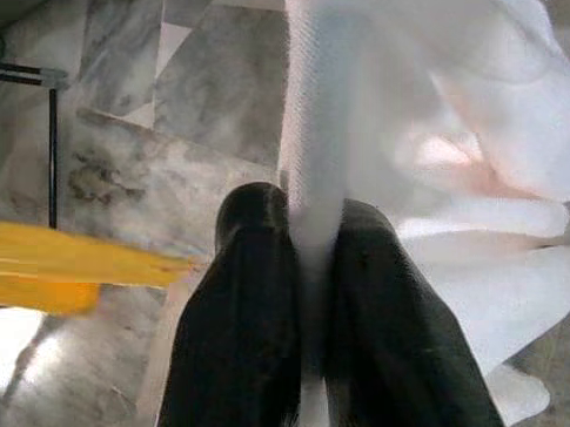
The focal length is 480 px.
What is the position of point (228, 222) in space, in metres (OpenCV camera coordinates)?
(-0.009, 0.001, 0.074)

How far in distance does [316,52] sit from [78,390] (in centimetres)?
131.4

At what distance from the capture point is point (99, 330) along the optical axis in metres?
1.147

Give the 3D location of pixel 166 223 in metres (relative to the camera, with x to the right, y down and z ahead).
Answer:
(-0.263, 0.022, 1.047)

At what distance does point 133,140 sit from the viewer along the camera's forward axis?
3.646 ft

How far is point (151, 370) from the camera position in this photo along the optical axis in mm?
1057

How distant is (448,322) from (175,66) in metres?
1.080

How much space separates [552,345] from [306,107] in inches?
28.91

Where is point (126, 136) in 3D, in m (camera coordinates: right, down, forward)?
(-0.383, -0.185, 1.123)

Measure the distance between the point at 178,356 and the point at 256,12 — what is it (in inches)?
38.80

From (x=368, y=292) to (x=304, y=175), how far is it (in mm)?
19

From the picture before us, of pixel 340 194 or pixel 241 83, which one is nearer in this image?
pixel 340 194

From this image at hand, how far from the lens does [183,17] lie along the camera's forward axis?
1043mm

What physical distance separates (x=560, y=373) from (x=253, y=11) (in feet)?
2.695

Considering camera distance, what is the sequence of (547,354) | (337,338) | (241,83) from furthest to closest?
(241,83), (547,354), (337,338)

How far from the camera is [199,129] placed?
1010 mm

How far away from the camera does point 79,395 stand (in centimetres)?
117.7

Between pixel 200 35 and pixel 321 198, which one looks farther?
pixel 200 35

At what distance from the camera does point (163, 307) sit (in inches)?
41.04

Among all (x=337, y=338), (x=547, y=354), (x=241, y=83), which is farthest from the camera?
(x=241, y=83)

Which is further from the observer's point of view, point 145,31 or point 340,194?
point 145,31

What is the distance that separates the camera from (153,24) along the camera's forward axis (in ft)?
3.581

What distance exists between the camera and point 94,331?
1.157m
